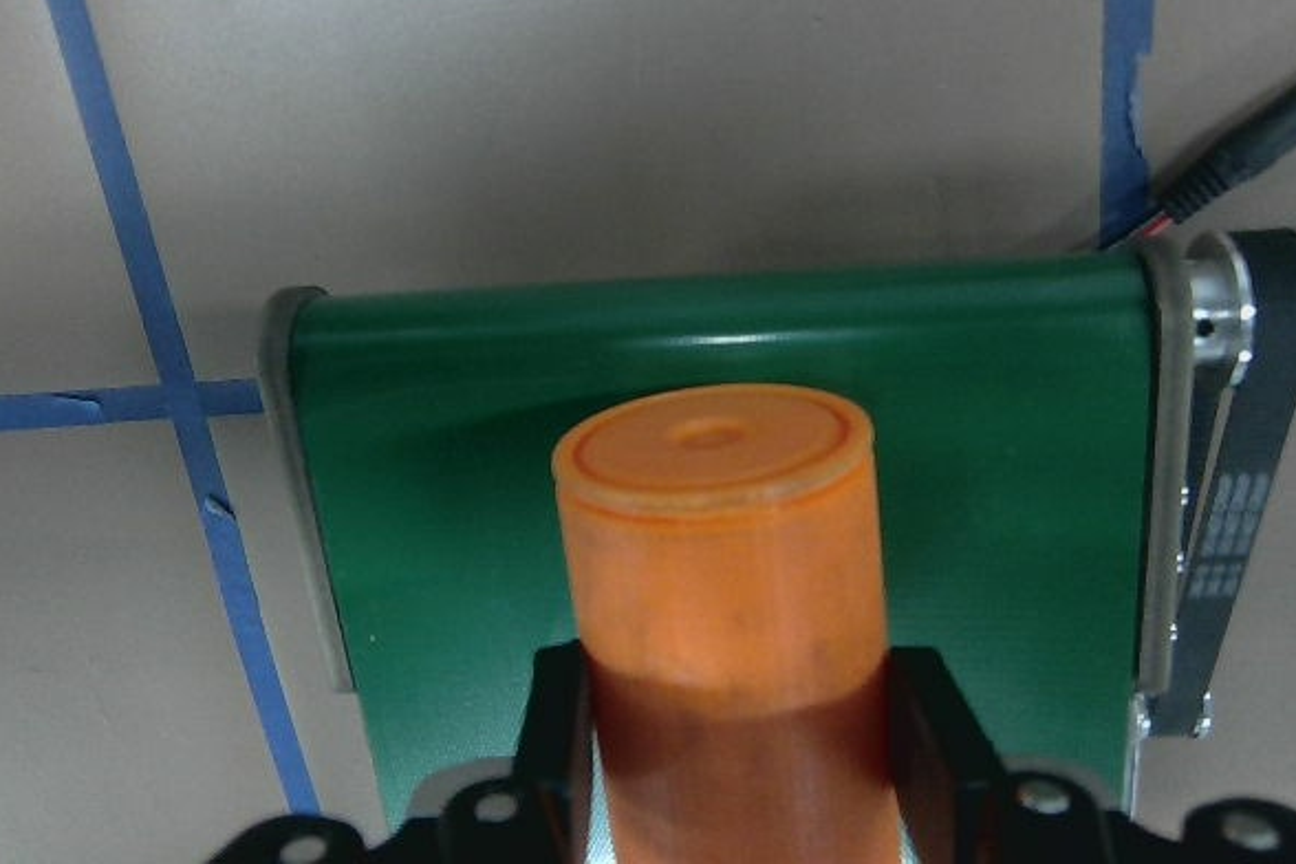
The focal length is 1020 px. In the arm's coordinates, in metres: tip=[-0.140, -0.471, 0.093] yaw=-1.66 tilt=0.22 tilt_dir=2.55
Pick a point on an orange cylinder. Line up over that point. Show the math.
Orange cylinder: at (721, 521)
Spot straight below the gripper: (735, 705)
Offset right in the image ≈ -0.002 m
Offset up in the image ≈ 0.042 m
Image right, in the arm's axes = (cos(yaw), sin(yaw)) = (cos(-1.66), sin(-1.66)) = (-0.089, -0.996)
Image up, in the arm's axes = (-sin(yaw), cos(yaw)) = (0.996, -0.089)
Move = offset right × image right + offset up × image up = -0.002 × (-0.089, -0.996) + 0.042 × (0.996, -0.089) = (0.042, -0.002) m
Goal = tip + move = (-0.140, -0.471) + (0.042, -0.002) = (-0.098, -0.473) m
Distance to move = √(0.042² + (-0.002)²) = 0.042 m
Lined up before moving (within 0.02 m)? 0.042 ≥ 0.02, so no
